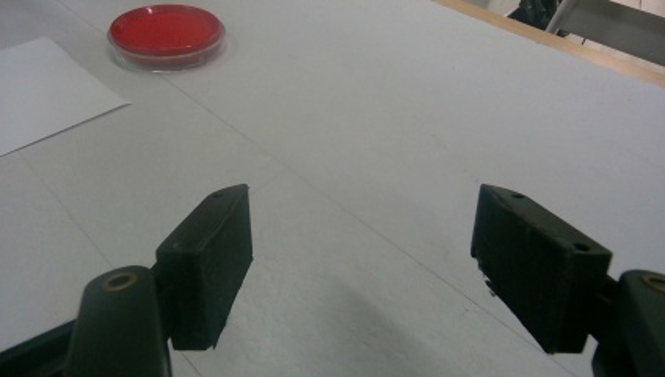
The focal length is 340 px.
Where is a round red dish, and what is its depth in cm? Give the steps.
Position in the image: (165, 35)
Edges: (109, 36), (223, 36)
Apparent span = 223 - 109 = 114 px
True span ≈ 7.5 cm
Depth = focal length · true span / apparent span = 340 · 7.5 / 114 = 22.4 cm
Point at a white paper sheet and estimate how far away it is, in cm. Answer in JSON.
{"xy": [52, 95], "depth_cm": 20.3}
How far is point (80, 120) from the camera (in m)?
0.19
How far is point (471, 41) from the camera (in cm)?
31.6
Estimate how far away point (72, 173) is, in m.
0.17
